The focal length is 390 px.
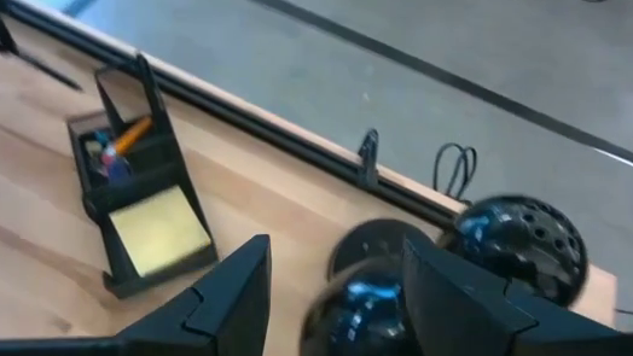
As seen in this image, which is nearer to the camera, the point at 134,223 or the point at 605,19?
the point at 134,223

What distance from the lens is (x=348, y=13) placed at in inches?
76.37

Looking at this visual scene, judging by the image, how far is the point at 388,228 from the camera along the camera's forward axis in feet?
1.397

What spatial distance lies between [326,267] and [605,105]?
2.012m

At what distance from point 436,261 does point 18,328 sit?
426mm

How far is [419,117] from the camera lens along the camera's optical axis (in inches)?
66.72

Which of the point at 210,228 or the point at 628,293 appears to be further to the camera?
the point at 628,293

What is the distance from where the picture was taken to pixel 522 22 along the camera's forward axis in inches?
81.62

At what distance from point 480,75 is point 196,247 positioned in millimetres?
1789

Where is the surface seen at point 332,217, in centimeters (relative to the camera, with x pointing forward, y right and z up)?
(45.5, 1.8, -4.6)

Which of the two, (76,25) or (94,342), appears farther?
(76,25)

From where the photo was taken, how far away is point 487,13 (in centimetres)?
207.0

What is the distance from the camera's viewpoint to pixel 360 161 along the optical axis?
47.7cm

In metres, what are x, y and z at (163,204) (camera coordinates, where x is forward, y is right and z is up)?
(0.427, -0.167, -0.029)

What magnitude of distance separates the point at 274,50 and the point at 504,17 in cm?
123.1

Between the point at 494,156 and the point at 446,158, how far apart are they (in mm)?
221

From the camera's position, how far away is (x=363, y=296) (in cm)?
23.4

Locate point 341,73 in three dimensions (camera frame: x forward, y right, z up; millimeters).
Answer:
(1756, 108, 463)

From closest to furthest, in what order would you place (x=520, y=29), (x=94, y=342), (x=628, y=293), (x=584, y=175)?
1. (x=94, y=342)
2. (x=628, y=293)
3. (x=584, y=175)
4. (x=520, y=29)

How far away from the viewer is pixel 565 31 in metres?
2.077

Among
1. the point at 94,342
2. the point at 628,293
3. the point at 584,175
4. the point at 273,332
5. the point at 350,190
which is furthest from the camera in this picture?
the point at 584,175

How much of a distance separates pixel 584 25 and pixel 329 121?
61.47 inches

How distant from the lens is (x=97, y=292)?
0.381 m
